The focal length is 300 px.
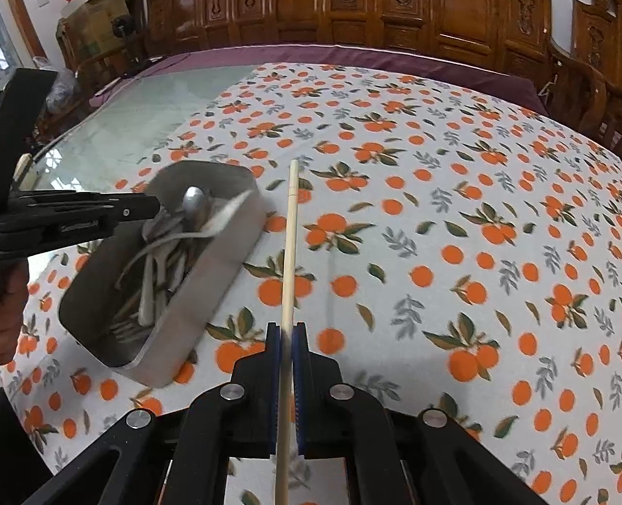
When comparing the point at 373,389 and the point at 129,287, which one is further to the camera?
the point at 129,287

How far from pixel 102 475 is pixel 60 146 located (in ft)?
2.914

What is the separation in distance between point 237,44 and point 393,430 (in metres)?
1.635

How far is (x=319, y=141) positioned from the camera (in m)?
0.376

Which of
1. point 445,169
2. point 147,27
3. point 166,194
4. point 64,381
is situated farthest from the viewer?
point 147,27

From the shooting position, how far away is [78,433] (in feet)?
0.563

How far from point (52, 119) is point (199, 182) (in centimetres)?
168.2

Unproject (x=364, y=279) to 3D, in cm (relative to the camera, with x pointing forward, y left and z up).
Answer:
(24.9, -4.6, -2.3)

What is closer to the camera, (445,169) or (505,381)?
(505,381)

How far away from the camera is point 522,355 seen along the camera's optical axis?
0.191 metres

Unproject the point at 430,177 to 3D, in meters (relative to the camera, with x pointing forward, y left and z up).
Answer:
(0.318, -0.138, 0.086)

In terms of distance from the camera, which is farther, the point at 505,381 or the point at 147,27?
the point at 147,27

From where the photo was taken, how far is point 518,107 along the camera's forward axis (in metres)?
0.432

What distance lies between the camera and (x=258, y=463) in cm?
16.8

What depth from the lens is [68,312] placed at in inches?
7.97

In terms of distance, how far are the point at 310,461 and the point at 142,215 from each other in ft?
0.723

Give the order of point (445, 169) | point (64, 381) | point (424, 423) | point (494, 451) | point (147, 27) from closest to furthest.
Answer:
1. point (424, 423)
2. point (494, 451)
3. point (64, 381)
4. point (445, 169)
5. point (147, 27)

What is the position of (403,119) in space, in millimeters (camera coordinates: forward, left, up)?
(399, -140, 197)

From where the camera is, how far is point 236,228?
0.244 metres

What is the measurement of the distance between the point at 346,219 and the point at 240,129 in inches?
9.65

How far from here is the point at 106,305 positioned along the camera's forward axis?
248 millimetres

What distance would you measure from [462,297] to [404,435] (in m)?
0.190

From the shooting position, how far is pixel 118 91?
71.6 centimetres
